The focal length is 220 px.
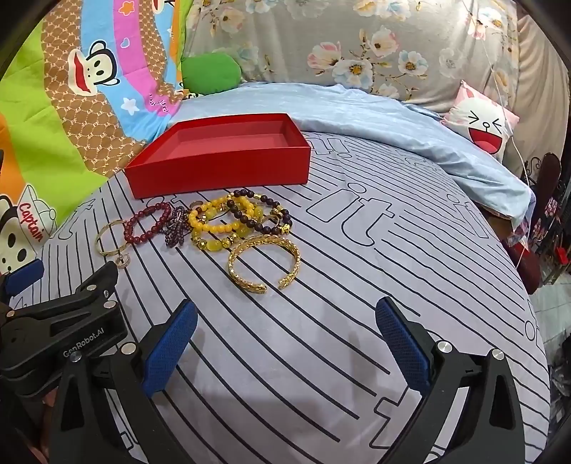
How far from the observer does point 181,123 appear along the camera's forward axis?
387 millimetres

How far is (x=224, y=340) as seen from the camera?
0.132m

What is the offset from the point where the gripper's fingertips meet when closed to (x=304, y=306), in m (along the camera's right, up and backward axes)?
(0.012, -0.011, -0.025)

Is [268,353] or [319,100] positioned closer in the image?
[268,353]

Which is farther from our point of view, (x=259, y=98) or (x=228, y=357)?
(x=259, y=98)

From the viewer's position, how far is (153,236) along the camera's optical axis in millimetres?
203

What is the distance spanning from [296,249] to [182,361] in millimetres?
128

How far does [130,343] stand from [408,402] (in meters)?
0.156

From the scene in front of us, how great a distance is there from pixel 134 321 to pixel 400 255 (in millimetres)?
238

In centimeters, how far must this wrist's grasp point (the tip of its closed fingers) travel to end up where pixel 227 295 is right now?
5.4

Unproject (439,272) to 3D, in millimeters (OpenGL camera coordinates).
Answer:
(148, -31, -175)

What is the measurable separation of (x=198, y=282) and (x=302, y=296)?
84 millimetres

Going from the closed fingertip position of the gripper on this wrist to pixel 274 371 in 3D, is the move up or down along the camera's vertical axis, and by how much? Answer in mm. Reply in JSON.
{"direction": "down", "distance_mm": 44}

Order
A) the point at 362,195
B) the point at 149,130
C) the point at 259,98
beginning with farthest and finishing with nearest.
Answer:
the point at 259,98
the point at 149,130
the point at 362,195

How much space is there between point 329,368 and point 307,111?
1.850ft

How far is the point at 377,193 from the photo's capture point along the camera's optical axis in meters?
0.270

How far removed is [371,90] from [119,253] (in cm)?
131.2

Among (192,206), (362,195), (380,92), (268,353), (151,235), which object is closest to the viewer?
(268,353)

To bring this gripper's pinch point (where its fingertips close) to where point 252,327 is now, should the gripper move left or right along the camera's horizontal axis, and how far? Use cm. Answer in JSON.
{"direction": "left", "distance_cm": 2.5}

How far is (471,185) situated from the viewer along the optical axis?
403 millimetres

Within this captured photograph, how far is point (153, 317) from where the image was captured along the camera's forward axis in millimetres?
139

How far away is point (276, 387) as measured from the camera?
0.111 meters

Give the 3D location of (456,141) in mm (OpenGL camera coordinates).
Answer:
(618, 357, -565)

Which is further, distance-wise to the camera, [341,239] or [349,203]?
[349,203]

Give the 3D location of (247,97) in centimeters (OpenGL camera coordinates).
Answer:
(-14.2, 51.4, -67.3)

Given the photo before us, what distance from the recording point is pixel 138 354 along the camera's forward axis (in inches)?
2.39

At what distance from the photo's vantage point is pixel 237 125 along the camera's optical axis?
415mm
